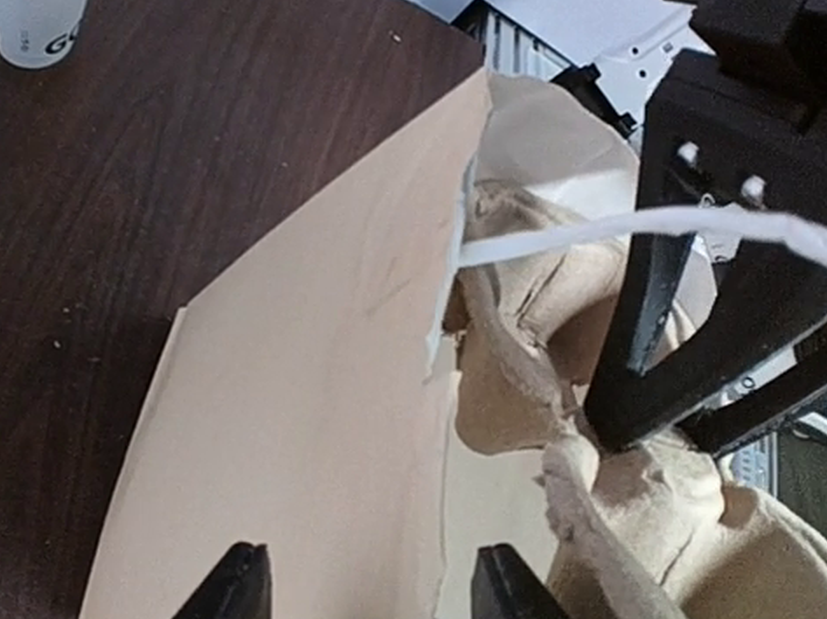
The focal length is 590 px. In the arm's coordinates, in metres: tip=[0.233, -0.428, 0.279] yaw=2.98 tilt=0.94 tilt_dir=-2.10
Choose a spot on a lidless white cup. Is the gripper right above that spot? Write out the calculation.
Lidless white cup: at (34, 6)
Going straight down, the gripper lands at: (170, 525)
Offset right in the picture ≈ -0.144 m
Offset up in the picture ≈ 0.280 m
Picture right, in the arm's axes = (cos(yaw), sin(yaw)) = (cos(2.98), sin(2.98)) = (-0.987, 0.161)
Picture up, in the arm's axes = (-sin(yaw), cos(yaw)) = (-0.161, -0.987)
Move = offset right × picture right + offset up × picture up = -0.144 × (-0.987, 0.161) + 0.280 × (-0.161, -0.987) = (0.097, -0.300) m
Target = tip + move = (0.233, -0.428) + (0.097, -0.300) = (0.330, -0.728) m
Distance to move = √(0.097² + (-0.300)²) = 0.315 m
Lined up (within 0.02 m)? 0.315 ≥ 0.02, so no
